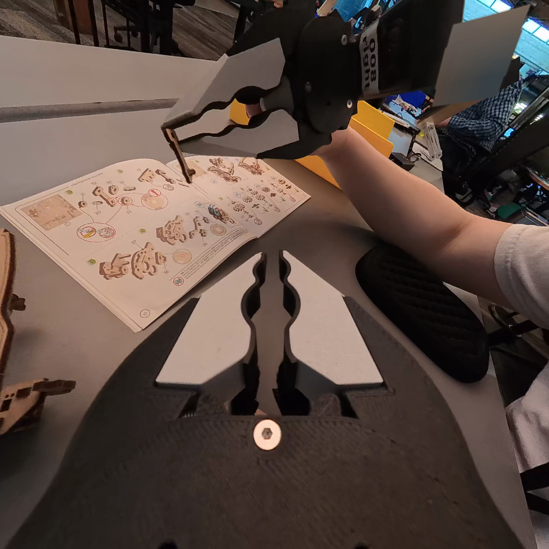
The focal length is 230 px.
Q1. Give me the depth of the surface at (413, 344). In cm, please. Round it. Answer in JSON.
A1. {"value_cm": 26}

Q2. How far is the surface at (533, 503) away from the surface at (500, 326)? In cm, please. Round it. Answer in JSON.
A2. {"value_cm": 209}

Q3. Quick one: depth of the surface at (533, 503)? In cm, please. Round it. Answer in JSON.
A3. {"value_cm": 19}

